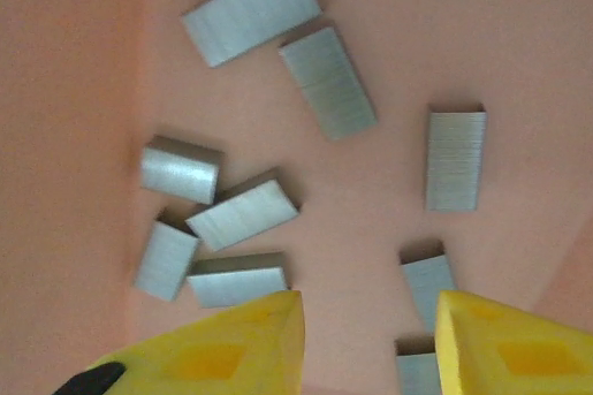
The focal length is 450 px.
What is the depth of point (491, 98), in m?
0.103
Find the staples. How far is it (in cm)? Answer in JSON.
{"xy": [329, 81], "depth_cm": 9.7}
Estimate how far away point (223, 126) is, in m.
0.108
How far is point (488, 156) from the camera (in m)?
0.110
